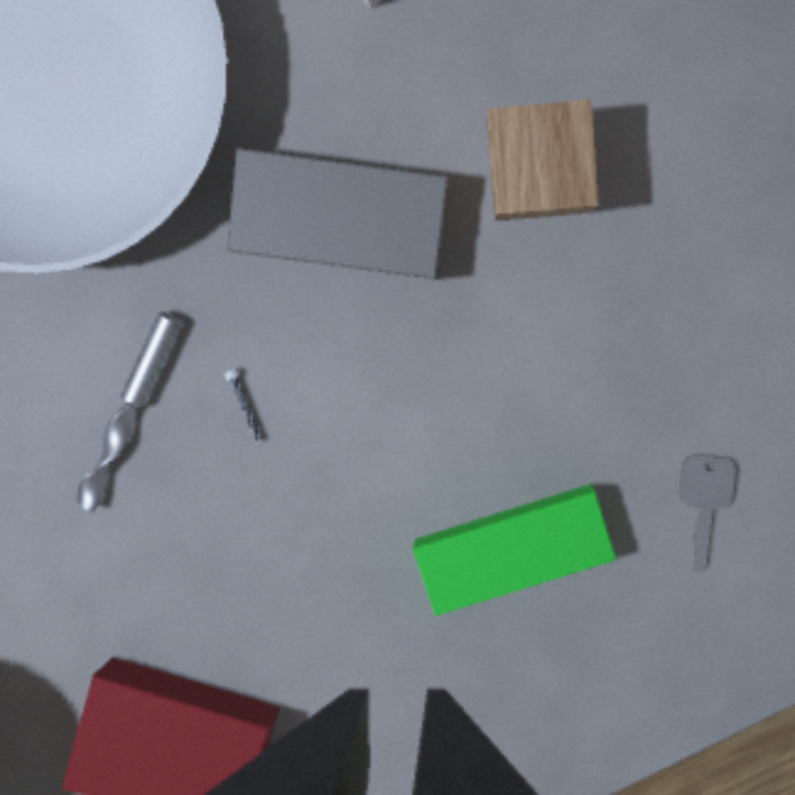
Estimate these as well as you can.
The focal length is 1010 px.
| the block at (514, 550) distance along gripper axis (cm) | 26 |
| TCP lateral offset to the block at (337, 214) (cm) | left 4 |
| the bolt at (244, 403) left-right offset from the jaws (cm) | left 8 |
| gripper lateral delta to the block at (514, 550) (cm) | right 3 |
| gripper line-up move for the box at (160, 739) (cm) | left 12, down 13 |
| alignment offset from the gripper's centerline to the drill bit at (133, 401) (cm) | left 13, up 1 |
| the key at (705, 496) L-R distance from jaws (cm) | right 11 |
